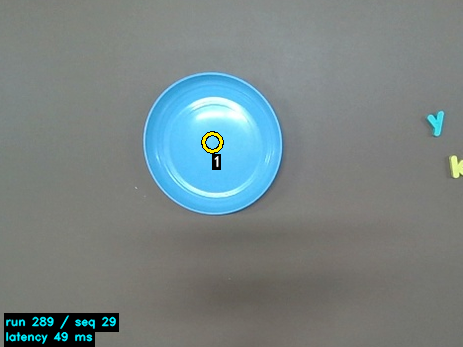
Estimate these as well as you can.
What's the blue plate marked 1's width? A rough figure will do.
I'd estimate 20 cm.
